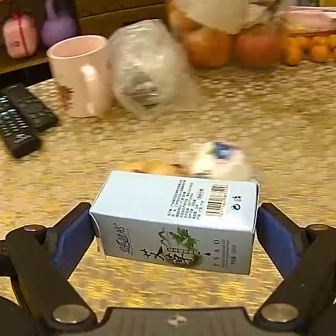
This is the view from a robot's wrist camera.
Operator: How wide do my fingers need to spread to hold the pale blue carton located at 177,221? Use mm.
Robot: 38 millimetres.
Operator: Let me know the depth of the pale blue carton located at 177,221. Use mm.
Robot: 129 millimetres.
